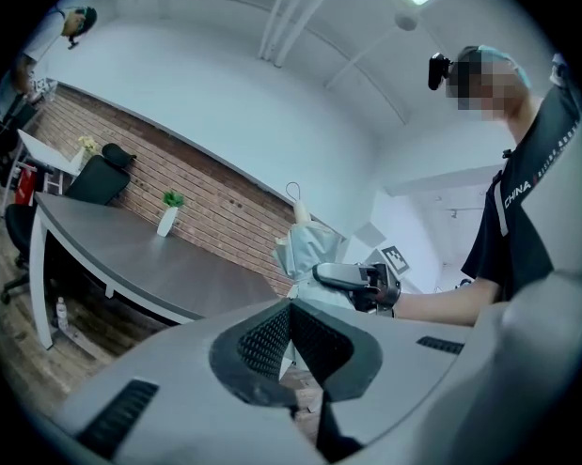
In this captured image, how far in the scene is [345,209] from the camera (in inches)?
57.69

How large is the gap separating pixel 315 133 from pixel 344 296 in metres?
1.591

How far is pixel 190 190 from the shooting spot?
3.193ft

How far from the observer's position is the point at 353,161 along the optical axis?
59.75 inches

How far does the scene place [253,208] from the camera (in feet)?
3.942

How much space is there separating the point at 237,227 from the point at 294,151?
85.7 cm

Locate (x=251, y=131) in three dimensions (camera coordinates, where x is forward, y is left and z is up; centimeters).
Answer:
(103.0, 33.5, 85.3)

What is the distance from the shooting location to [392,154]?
1490 millimetres

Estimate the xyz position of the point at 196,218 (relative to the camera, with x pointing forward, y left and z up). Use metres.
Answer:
(1.003, 0.753, 0.110)

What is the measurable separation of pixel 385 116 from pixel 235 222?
2351 mm

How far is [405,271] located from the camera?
0.196 m

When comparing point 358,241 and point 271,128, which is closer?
point 271,128

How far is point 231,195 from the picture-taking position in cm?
112.0

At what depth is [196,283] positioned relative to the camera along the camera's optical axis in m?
0.475

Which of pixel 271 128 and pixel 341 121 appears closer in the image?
pixel 271 128

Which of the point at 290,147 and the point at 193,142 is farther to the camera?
the point at 290,147

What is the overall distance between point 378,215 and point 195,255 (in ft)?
5.464

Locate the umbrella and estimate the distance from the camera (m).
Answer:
(311,253), 0.197 m
